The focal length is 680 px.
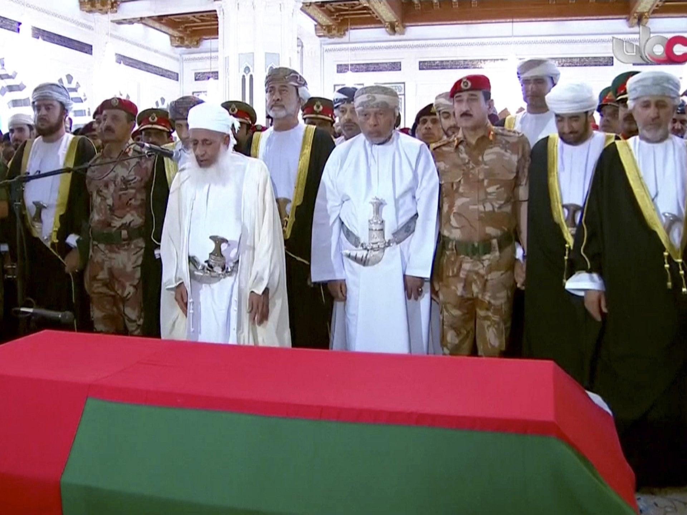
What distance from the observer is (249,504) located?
111 cm

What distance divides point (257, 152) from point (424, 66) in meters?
8.92

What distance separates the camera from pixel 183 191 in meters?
2.80

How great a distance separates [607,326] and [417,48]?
1003 cm

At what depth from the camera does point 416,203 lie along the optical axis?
9.57ft

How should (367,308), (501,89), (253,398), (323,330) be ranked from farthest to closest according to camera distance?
1. (501,89)
2. (323,330)
3. (367,308)
4. (253,398)

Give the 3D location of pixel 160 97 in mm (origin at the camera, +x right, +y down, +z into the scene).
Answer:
(-3293, -2893, 12336)

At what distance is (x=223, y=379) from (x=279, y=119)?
7.47 ft

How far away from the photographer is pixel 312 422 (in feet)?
3.84

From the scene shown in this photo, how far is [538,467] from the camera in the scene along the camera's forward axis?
41.7 inches

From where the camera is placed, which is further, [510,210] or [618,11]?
[618,11]

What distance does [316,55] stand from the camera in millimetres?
11914

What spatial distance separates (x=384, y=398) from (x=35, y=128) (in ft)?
10.4

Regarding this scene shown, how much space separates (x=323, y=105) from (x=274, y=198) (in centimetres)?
187

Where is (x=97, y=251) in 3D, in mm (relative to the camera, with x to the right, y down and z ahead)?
(-1172, -26, 3256)

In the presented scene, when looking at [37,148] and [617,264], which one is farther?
[37,148]

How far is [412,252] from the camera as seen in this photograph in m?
2.87

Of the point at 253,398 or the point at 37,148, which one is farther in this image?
the point at 37,148

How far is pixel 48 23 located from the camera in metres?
9.19

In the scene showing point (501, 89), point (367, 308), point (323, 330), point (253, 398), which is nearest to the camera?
point (253, 398)

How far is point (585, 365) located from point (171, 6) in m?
9.00

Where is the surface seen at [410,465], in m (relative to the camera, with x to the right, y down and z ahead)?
(0.11, 0.33, 1.09)

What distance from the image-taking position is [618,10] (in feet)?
35.6
